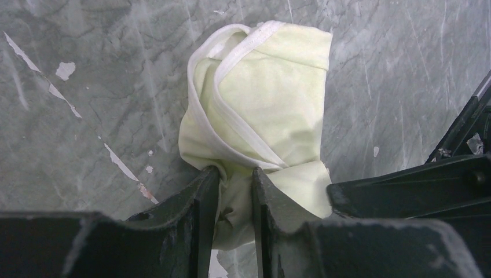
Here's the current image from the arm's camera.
Prompt: What direction, left or right, puts the gripper in line with the cloth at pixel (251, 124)?
Response: Right

Prompt: Would the hand remain short of the cloth following a 60 millimeters forward move along its axis?
Response: No

